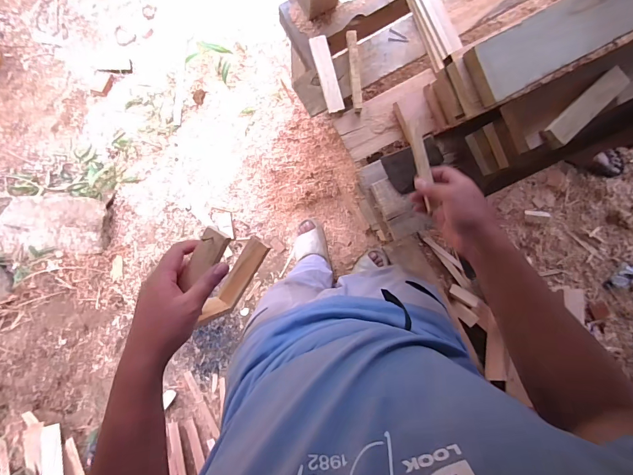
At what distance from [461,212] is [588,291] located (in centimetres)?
135.4

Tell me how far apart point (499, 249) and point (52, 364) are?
1.570 meters

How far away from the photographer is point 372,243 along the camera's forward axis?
1351mm

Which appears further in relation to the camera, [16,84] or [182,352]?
[16,84]

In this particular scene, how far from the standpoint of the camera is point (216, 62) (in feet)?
5.232

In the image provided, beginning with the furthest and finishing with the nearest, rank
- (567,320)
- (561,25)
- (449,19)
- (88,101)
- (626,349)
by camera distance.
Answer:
(88,101) > (626,349) > (449,19) > (561,25) > (567,320)

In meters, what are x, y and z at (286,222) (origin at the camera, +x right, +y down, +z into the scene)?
(-0.120, -0.061, 1.479)

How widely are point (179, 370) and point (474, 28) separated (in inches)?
56.54

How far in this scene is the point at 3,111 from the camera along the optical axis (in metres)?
1.622

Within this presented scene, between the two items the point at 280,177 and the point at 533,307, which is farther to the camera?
the point at 280,177

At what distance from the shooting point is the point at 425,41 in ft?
2.185

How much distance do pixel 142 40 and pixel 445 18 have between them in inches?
61.02

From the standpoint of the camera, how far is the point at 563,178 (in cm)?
135.0

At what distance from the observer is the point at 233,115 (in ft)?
5.077

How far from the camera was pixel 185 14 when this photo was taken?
5.566 feet

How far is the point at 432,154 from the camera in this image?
63.6cm

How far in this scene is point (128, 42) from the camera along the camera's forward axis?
5.540 ft

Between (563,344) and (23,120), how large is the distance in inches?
80.83

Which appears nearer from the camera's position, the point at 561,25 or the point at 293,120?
the point at 561,25

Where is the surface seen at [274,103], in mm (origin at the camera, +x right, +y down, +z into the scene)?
(-162, -522, 1420)

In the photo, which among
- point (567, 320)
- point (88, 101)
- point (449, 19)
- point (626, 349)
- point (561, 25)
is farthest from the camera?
point (88, 101)

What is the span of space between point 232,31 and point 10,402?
5.533ft

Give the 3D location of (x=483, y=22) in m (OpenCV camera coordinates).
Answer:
(0.326, -0.418, 0.683)
